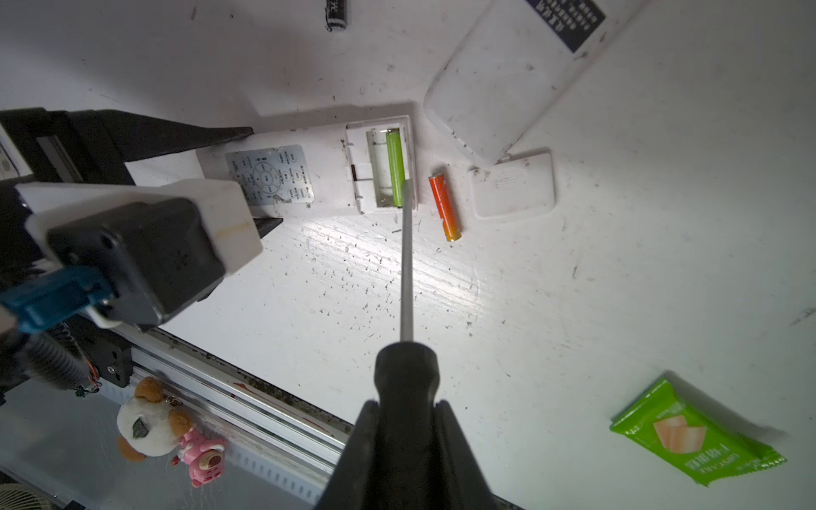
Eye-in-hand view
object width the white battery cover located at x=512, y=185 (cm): 3.4
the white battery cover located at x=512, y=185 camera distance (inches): 6.8
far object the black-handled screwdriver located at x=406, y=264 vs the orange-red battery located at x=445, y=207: orange-red battery
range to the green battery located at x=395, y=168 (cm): 17.8
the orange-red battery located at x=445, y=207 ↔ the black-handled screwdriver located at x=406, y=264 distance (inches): 2.6
